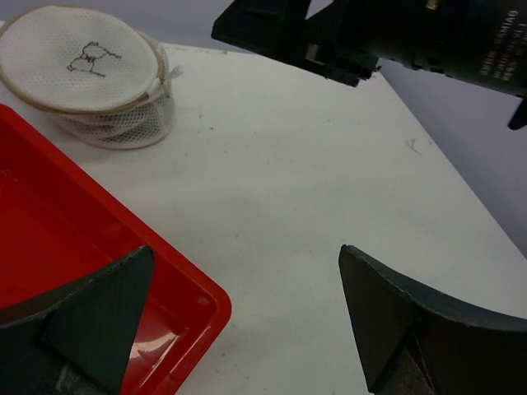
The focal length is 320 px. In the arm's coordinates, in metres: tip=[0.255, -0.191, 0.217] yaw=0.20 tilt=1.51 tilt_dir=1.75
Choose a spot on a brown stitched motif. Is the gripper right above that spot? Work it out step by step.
Brown stitched motif: at (94, 53)
Spot straight below the gripper: (193, 335)
Error right in the picture: about -0.156 m
Error up in the picture: about 0.274 m
Picture right, in the arm's axes = (cos(yaw), sin(yaw)) = (cos(0.20), sin(0.20)) = (0.980, 0.199)
Picture up, in the arm's axes = (-sin(yaw), cos(yaw)) = (-0.199, 0.980)
Move = error right * picture right + error up * picture up = -0.156 * (0.980, 0.199) + 0.274 * (-0.199, 0.980) = (-0.207, 0.237) m
Target = tip + move = (0.255, -0.191) + (-0.207, 0.237) = (0.048, 0.046) m
Distance to move = sqrt((-0.207)^2 + 0.237^2) = 0.315 m
Lined up (within 0.02 m)? 0.315 >= 0.02, so no
